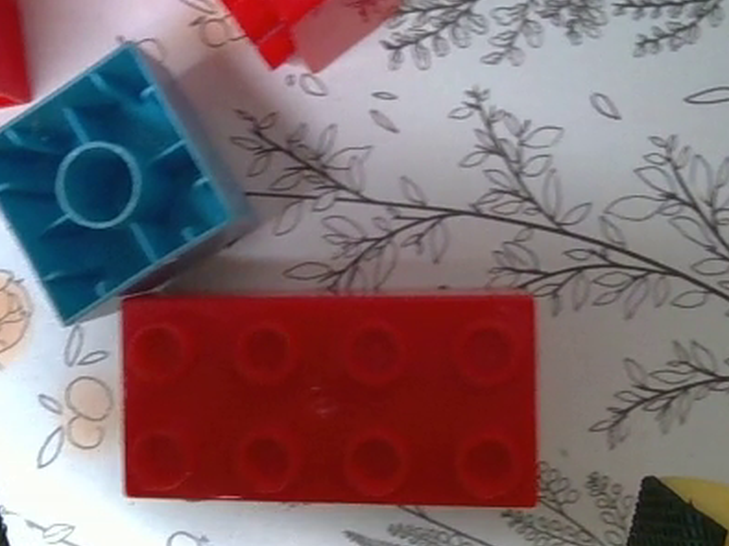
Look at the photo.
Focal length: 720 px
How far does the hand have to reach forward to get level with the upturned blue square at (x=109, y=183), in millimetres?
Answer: About 41 millimetres along the axis.
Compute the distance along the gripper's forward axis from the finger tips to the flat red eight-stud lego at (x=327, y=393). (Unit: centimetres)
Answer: Something like 1.9 centimetres.
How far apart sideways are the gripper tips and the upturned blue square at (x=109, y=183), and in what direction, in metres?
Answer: 0.033 metres left or so.
